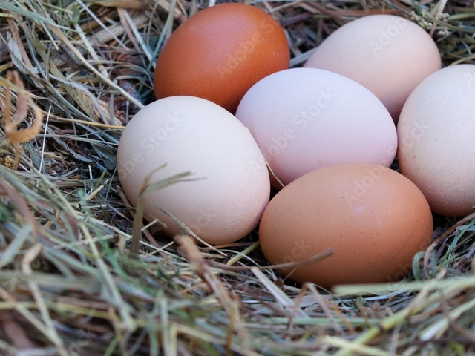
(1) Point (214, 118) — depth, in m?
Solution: 0.322 m
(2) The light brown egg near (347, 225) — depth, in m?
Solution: 0.307 m
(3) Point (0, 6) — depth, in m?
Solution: 0.340 m
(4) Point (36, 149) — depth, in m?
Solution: 0.323 m
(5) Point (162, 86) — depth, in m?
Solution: 0.356 m
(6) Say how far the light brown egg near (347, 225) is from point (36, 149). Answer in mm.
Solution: 109 mm
